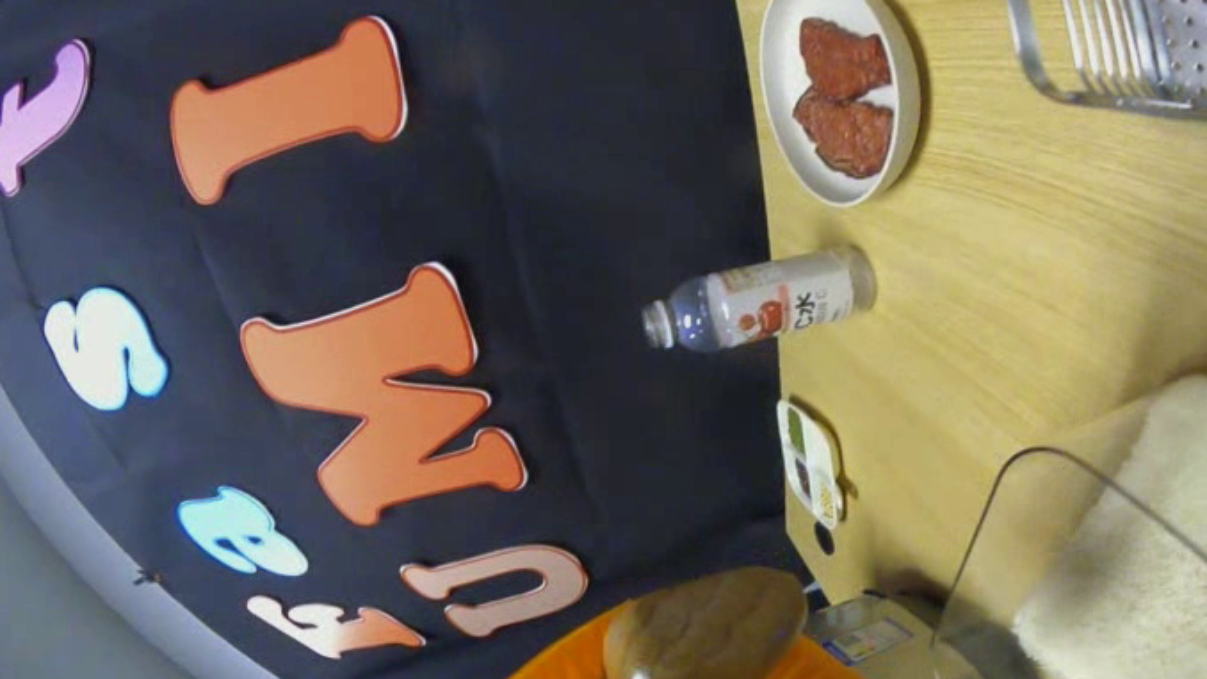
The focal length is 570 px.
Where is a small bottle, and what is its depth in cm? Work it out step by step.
Pixel: (762, 302)
Endpoints: (645, 327), (874, 279)
Apparent span = sqrt((874 - 645)**2 + (327 - 279)**2) = 234 px
True span ~ 18.9 cm
Depth = focal length * true span / apparent span = 570 * 18.9 / 234 = 46.0 cm
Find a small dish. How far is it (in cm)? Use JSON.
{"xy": [810, 462], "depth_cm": 68.4}
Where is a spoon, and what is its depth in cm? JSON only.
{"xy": [704, 651], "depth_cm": 8.8}
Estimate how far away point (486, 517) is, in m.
0.770
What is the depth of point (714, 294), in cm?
41.9
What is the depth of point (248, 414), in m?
0.591
